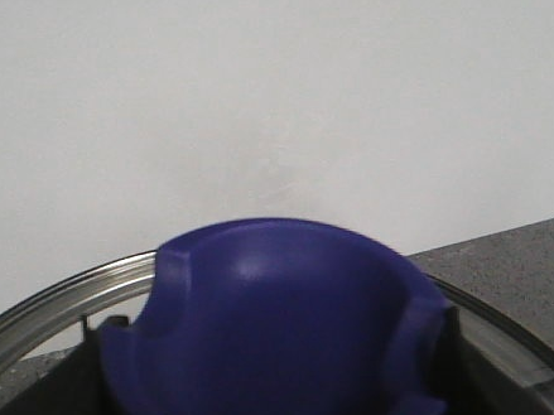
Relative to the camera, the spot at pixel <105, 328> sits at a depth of 10.7 cm.
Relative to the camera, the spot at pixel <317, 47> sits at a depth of 37.5 cm.
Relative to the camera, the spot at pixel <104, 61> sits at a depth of 32.8 cm.
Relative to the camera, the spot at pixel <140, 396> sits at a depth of 9.5 cm.
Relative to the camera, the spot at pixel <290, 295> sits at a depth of 12.4 cm.
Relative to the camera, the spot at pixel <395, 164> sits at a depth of 43.2 cm.
